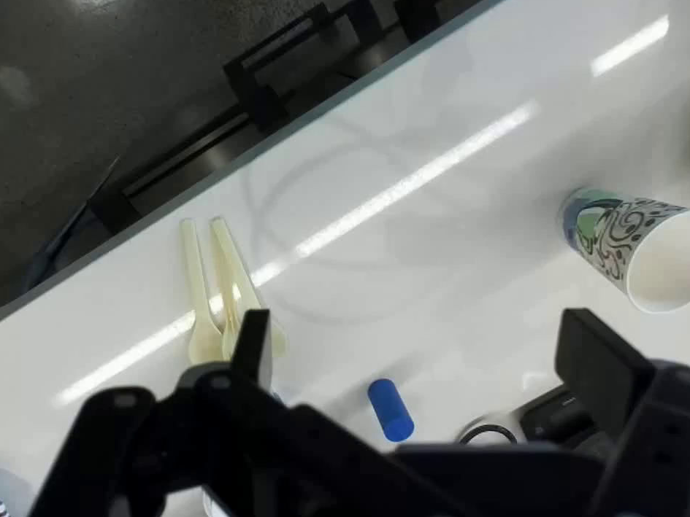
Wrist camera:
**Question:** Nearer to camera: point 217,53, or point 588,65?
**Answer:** Point 588,65

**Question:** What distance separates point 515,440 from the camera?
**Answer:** About 60.6 centimeters

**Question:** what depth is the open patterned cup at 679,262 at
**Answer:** About 46.8 centimeters

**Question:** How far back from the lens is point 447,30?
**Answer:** About 43.6 centimeters

